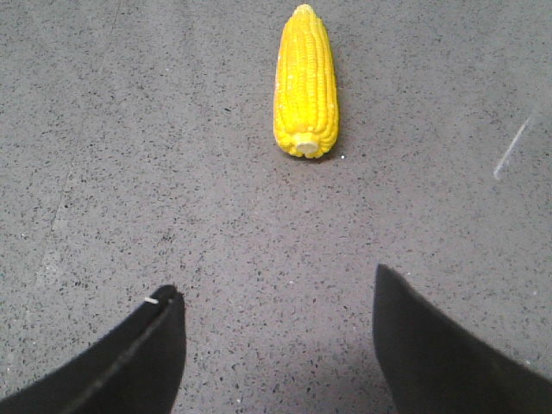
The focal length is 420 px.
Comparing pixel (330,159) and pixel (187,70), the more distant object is pixel (187,70).
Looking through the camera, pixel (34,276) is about 28.9 cm away.
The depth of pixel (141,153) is 34.9 cm.
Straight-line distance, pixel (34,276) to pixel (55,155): 10.6 cm.
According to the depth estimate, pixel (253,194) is 32.7 cm from the camera.
